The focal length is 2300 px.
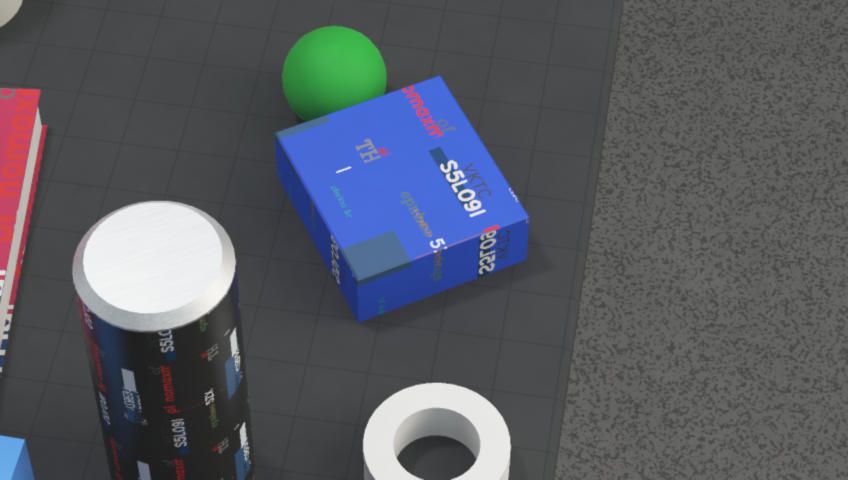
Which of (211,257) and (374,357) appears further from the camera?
(374,357)

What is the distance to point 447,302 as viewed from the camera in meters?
0.90

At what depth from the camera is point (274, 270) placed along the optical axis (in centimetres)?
91.1

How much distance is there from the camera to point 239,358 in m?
0.78

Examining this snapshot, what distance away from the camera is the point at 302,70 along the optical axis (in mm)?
927

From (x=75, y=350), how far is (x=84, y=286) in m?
0.15

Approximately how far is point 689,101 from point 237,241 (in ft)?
3.23

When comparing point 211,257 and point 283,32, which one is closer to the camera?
point 211,257

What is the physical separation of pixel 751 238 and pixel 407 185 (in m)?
0.91

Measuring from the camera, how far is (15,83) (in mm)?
970

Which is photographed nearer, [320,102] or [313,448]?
[313,448]

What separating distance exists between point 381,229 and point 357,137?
0.05 metres

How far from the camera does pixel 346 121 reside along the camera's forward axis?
3.021 feet

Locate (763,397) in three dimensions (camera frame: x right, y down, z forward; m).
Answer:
(0.248, 0.115, 1.681)

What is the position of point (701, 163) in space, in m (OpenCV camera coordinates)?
(0.219, -0.060, 1.815)

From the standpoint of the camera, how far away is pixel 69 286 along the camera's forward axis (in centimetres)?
90.6

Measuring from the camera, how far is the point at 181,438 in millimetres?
786
